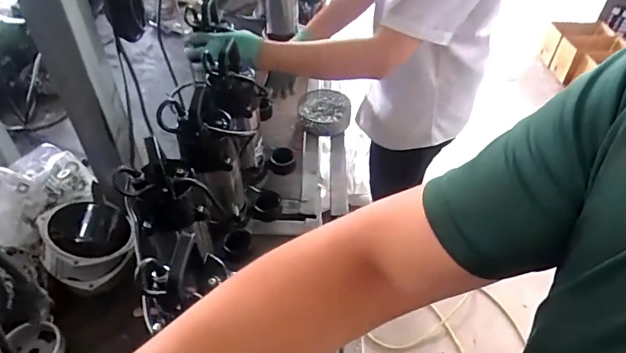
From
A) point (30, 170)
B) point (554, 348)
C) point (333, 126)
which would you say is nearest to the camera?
point (554, 348)

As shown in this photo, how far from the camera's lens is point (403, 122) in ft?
3.686

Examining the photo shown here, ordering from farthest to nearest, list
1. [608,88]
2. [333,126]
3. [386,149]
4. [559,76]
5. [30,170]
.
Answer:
[559,76], [386,149], [333,126], [30,170], [608,88]

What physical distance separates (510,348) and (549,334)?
4.565 ft

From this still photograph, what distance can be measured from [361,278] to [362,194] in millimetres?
1435

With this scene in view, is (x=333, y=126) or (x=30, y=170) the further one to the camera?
(x=333, y=126)

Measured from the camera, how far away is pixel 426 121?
3.651 ft

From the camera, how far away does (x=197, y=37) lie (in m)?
0.935

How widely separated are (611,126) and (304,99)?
36.26 inches

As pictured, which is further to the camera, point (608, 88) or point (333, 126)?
point (333, 126)

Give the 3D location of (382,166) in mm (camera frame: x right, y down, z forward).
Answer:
(197, -29, 1275)

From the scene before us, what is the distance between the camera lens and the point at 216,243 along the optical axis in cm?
77.1

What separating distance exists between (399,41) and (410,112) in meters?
0.292

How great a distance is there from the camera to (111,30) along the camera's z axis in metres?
0.732

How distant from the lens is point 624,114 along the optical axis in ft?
0.804

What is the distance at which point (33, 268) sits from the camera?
2.430ft

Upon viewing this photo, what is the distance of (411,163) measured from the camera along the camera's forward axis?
49.74 inches

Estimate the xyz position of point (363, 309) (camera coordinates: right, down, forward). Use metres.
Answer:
(0.041, 0.107, 0.366)

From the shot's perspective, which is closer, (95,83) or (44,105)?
(95,83)

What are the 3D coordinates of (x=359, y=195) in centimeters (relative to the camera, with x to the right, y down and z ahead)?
(18.8, 7.9, 183.7)

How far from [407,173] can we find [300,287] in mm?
986

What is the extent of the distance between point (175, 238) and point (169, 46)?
0.982 metres

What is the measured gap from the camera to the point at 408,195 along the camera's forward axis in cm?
37.7
